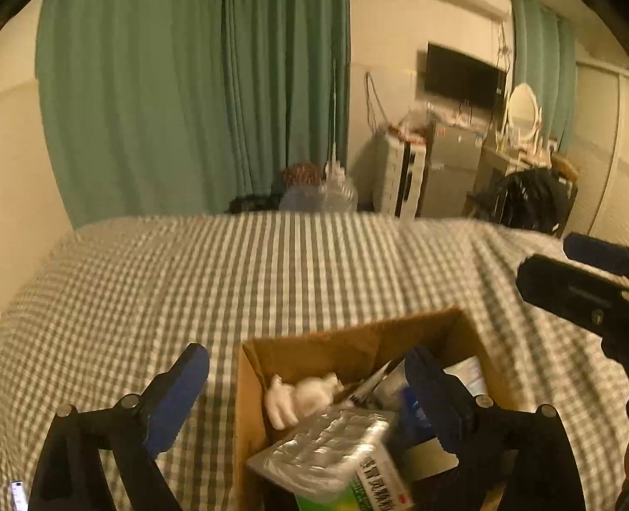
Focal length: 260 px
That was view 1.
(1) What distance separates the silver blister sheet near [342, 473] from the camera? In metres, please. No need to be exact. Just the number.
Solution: 0.14
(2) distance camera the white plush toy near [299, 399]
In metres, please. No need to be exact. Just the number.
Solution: 0.20
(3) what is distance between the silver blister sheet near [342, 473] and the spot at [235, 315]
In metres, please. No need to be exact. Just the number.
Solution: 0.26
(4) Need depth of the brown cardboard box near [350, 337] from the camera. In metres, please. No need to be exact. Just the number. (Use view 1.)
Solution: 0.23
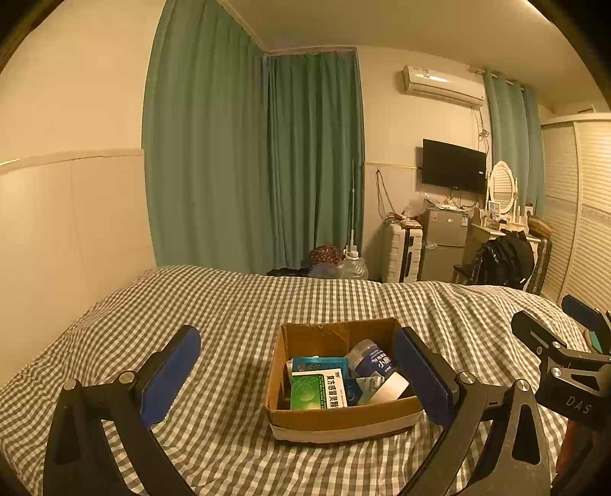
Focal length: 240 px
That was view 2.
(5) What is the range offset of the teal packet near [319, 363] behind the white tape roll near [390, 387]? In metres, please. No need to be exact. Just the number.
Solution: 0.09
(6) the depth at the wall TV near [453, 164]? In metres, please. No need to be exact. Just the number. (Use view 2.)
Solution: 1.75
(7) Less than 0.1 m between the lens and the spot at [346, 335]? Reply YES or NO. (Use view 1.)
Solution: NO
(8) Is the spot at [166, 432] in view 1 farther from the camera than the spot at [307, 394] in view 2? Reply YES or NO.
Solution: NO
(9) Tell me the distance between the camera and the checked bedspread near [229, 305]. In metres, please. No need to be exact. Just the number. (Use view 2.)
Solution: 0.64
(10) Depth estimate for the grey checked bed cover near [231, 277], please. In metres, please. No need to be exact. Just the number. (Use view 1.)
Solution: 0.41
